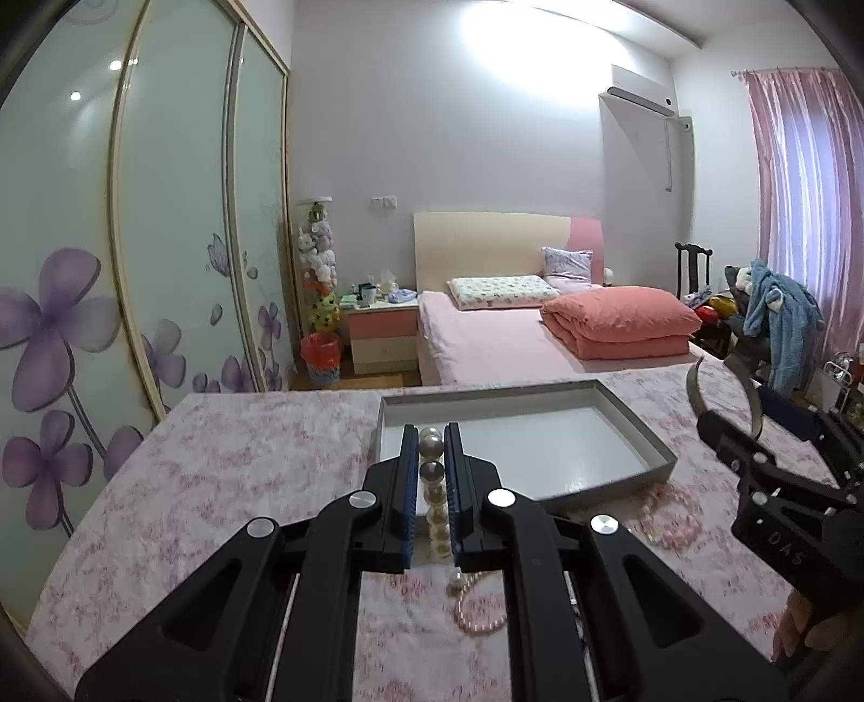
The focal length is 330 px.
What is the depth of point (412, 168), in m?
2.06
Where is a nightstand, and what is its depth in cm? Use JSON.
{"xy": [382, 332], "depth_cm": 210.9}
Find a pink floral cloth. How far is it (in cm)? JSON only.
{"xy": [226, 459], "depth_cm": 35.7}
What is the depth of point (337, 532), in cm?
6.2
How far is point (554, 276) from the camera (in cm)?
225.7
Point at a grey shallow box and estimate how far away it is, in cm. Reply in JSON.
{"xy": [565, 444], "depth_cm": 38.4}
